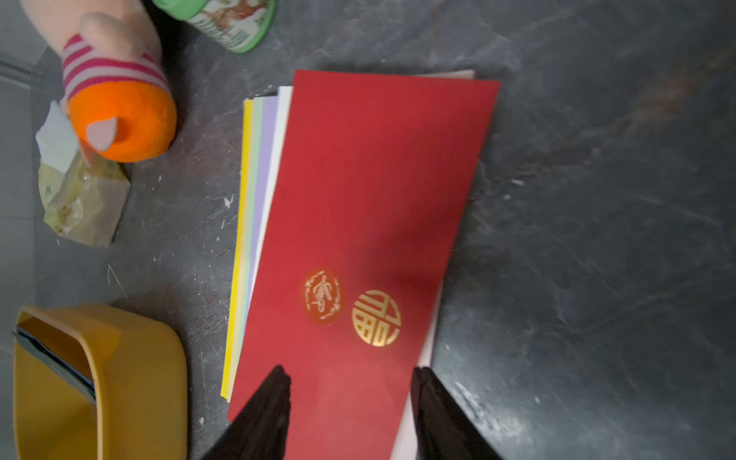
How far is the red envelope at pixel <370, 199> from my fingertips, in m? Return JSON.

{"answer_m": 0.077}

